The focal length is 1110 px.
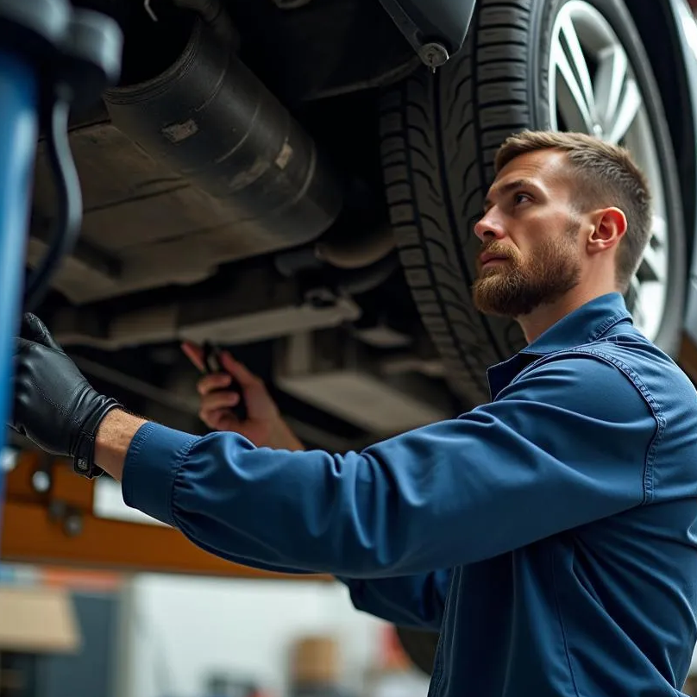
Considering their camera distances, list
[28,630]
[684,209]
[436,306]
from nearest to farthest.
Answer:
[436,306], [684,209], [28,630]

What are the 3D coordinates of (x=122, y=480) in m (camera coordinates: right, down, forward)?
(-0.20, 0.12, 0.99)

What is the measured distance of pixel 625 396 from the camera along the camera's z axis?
1089 millimetres

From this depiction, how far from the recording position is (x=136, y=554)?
2.43m

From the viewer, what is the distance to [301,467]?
968 mm

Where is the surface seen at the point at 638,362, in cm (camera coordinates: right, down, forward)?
(30, 1, 114)

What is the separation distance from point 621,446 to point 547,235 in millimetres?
344

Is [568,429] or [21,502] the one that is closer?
[568,429]

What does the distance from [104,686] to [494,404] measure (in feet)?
30.1

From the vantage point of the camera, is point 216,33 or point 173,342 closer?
point 216,33

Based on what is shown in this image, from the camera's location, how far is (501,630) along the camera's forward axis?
3.73ft

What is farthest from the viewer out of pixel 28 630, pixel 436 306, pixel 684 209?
pixel 28 630

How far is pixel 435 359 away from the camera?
2.09 m

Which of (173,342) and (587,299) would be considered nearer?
(587,299)

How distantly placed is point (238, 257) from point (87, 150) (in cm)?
33

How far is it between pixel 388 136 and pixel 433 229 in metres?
0.14

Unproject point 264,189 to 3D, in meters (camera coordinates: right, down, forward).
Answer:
(-0.12, -0.22, 1.57)

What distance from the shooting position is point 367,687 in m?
12.1

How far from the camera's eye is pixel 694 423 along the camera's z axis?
1.16 metres

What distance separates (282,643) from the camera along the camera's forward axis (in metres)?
12.0

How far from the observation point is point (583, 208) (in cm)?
135

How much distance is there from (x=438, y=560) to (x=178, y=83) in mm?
699

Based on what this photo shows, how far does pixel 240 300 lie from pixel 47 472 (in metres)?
0.63
